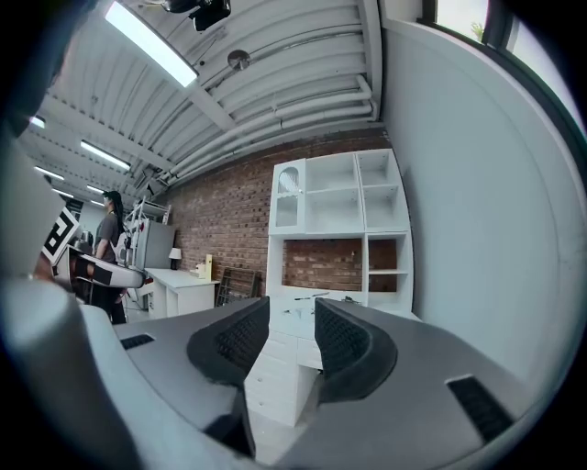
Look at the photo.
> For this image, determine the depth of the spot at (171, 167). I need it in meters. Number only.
2.099
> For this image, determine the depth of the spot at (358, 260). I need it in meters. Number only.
1.096
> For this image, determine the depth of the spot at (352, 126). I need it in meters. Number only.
1.335
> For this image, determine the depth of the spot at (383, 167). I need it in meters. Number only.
1.024
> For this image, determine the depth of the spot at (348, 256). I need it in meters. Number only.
1.129
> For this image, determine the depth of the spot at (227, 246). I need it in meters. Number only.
1.630
